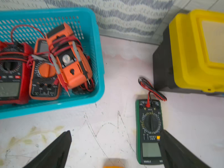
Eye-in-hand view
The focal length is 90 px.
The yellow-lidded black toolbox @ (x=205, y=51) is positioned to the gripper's right.
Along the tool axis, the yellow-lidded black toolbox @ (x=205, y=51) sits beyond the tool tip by 12.4 centimetres.
